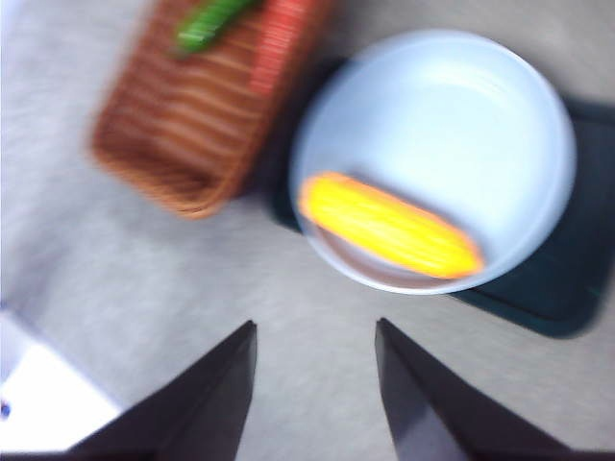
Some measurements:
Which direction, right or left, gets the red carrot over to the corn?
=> right
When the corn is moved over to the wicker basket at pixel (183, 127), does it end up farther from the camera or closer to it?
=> farther
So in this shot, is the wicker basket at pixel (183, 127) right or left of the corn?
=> left
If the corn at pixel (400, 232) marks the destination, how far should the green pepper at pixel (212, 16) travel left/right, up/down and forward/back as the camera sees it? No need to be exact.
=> right 160 millimeters; down 213 millimeters; back 133 millimeters
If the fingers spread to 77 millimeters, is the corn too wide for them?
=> no
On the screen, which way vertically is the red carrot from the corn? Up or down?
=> up
